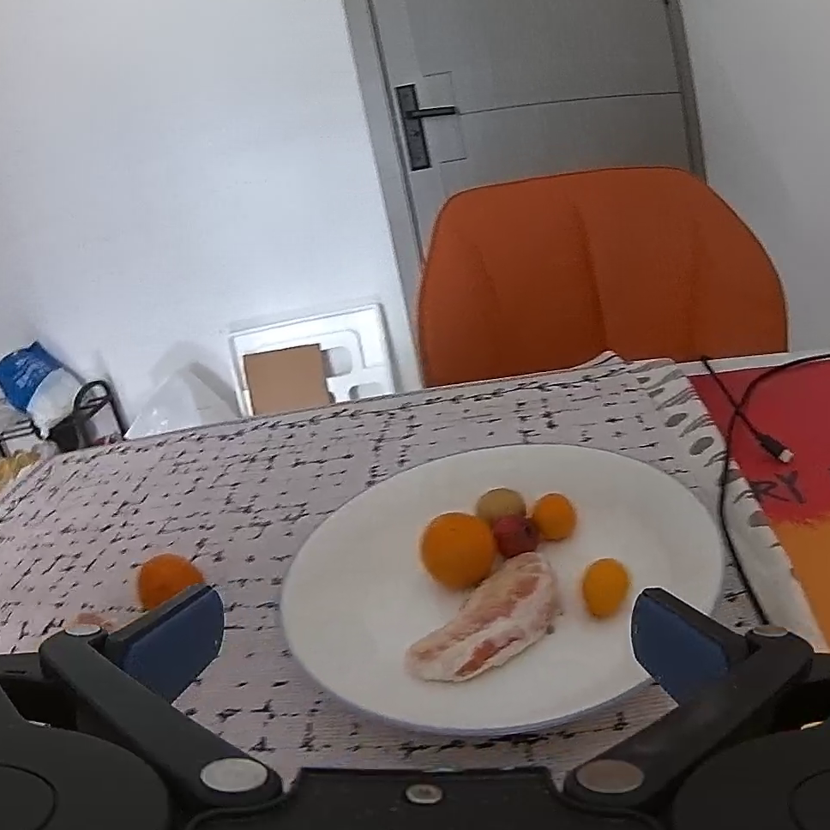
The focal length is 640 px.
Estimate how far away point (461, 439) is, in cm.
47.4
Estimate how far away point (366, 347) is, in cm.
183.1
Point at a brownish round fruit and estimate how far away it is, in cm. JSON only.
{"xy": [498, 505], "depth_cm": 34.9}
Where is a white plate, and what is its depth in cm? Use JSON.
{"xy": [360, 598], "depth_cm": 32.1}
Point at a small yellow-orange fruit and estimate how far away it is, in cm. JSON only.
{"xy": [455, 544], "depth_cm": 31.7}
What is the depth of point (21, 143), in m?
1.610
